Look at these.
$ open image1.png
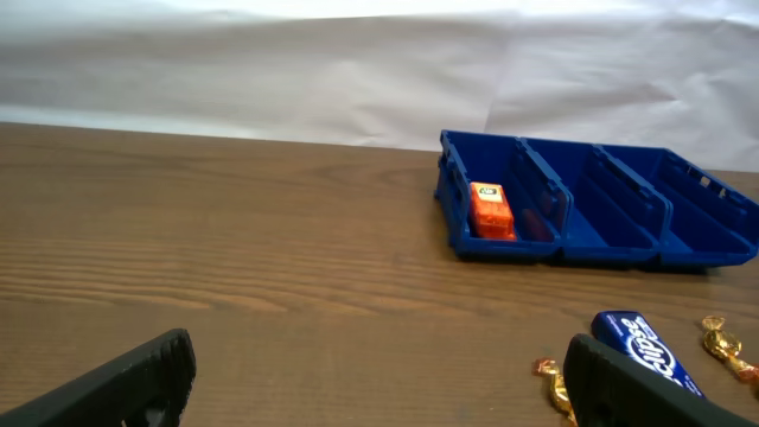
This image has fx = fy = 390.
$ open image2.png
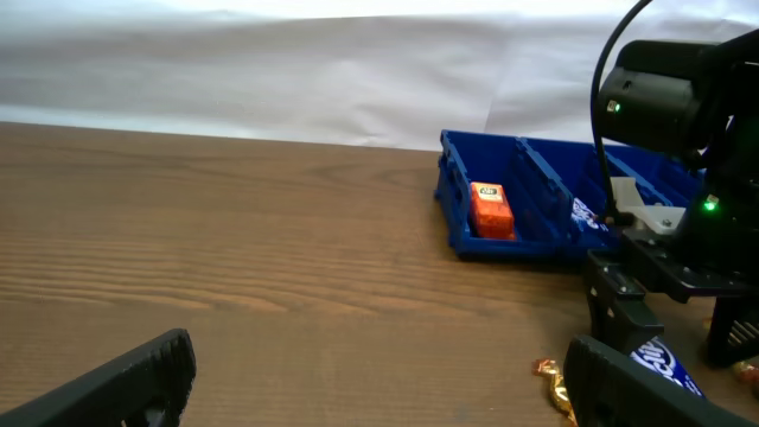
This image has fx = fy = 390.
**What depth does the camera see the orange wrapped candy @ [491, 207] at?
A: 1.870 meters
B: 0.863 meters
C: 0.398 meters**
C: 0.398 meters

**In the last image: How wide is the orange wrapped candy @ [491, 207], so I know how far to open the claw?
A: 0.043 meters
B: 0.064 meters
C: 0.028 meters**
A: 0.043 meters

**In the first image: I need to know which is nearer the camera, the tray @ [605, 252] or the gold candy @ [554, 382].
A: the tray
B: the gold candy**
B: the gold candy

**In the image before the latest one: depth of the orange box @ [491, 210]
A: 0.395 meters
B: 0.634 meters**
A: 0.395 meters

